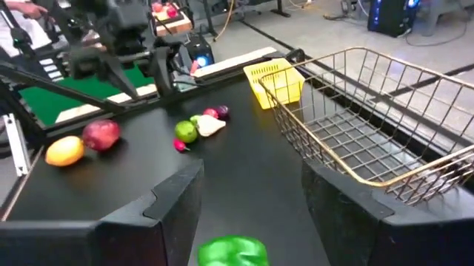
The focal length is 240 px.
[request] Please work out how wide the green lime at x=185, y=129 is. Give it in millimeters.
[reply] 43 millimeters.
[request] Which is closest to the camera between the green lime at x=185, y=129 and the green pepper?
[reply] The green pepper.
